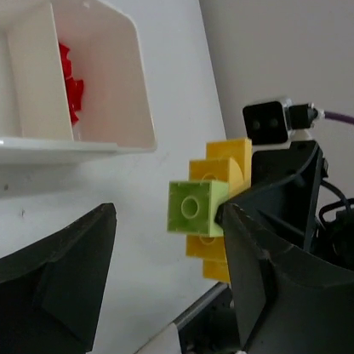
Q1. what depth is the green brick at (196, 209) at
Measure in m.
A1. 0.192 meters

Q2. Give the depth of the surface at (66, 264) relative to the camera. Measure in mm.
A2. 88 millimeters

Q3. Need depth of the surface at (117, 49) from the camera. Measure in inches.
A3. 13.5 inches

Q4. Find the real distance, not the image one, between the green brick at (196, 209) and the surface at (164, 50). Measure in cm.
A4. 46.1 centimeters

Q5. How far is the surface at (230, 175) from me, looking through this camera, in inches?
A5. 7.9 inches

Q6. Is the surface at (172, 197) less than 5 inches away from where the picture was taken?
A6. No

